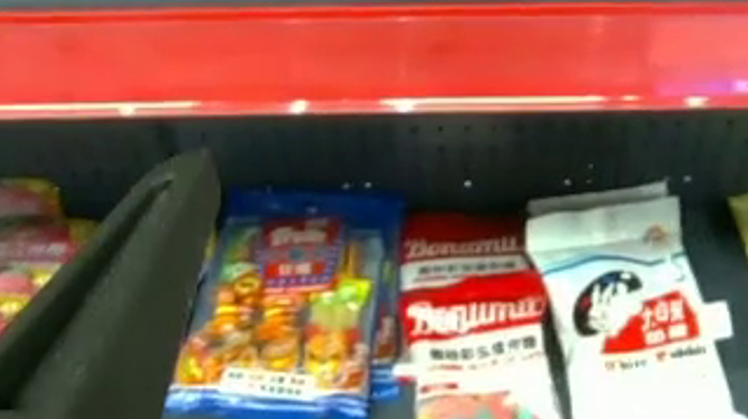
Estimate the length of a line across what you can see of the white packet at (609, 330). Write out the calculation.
Actual span ≈ 11.8 cm
Endpoints: (562, 344), (698, 306)
Apparent span = √((698 - 562)² + (344 - 306)²) = 141 px
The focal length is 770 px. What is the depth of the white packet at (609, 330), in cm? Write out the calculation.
Depth = focal length · actual span / apparent span = 770 · 11.8 / 141 = 64.4 cm
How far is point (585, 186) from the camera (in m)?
0.76
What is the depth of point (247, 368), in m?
0.61
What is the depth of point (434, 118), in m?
0.70
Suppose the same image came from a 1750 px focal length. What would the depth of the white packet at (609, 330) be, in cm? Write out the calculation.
Depth = focal length · actual span / apparent span = 1750 · 11.8 / 141 = 146.5 cm
